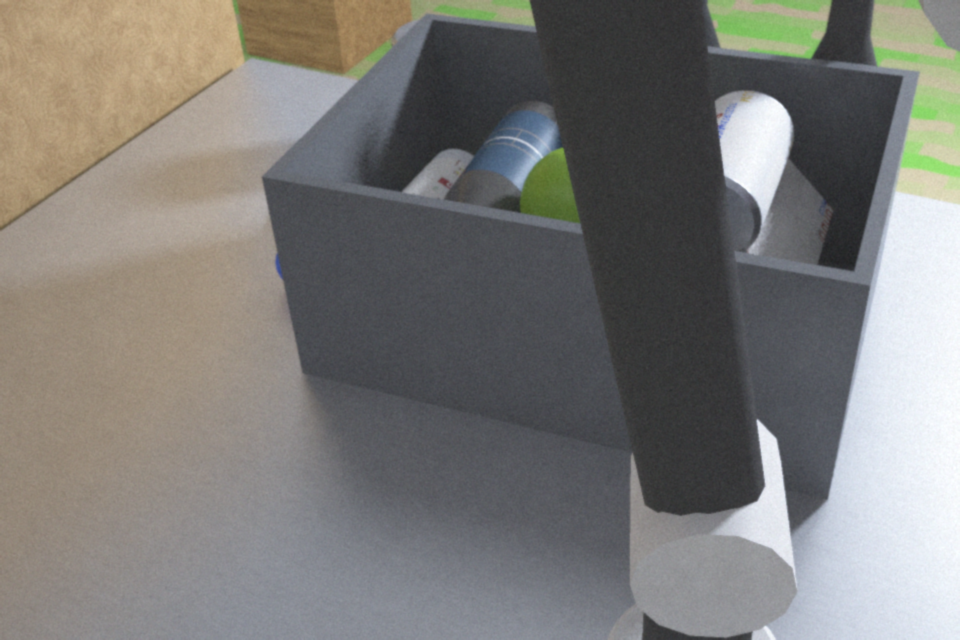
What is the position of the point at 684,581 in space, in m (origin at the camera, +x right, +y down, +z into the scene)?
(0.089, 0.114, 0.494)

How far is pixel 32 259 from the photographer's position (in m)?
0.977

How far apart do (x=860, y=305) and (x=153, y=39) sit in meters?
0.806

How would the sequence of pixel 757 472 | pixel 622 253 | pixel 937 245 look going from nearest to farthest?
pixel 622 253
pixel 757 472
pixel 937 245

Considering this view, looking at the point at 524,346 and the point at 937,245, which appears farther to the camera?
the point at 937,245

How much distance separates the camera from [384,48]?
8.876ft

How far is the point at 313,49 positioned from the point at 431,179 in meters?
1.876

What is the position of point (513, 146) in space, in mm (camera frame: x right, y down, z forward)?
(24, -124, 809)

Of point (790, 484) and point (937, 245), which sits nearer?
point (790, 484)

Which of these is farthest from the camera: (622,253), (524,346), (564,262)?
(524,346)

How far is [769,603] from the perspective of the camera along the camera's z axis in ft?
1.630

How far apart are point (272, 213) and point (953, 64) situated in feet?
7.038

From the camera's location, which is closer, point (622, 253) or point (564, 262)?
point (622, 253)

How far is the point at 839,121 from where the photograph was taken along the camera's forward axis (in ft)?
2.717

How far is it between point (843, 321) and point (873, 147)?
0.828 ft

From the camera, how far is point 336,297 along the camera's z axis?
77.6cm

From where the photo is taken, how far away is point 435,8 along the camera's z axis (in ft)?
9.413

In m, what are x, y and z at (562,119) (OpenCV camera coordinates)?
(0.028, -0.068, 0.386)

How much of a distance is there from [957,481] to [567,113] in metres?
0.471

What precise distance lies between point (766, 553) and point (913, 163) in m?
1.887

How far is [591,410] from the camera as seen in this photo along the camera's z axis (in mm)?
748

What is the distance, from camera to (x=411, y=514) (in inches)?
28.60

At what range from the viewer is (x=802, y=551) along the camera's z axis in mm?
686
